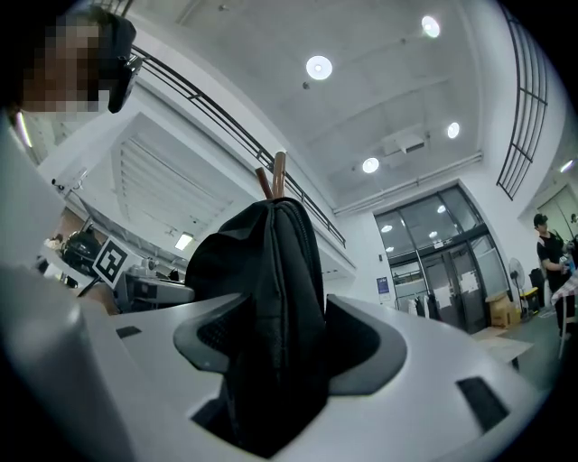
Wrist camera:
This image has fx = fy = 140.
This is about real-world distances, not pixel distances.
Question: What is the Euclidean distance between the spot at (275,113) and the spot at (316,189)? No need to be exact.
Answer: About 276 centimeters apart.

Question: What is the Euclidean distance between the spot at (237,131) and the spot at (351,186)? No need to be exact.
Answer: About 468 centimeters apart.

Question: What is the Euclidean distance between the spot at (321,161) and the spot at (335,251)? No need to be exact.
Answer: About 333 centimeters apart.

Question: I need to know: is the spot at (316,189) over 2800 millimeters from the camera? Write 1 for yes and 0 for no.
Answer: 1

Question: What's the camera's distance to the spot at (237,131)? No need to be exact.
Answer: I'd say 205 centimeters.

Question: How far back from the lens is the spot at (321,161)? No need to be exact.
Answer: Maybe 452 centimeters.

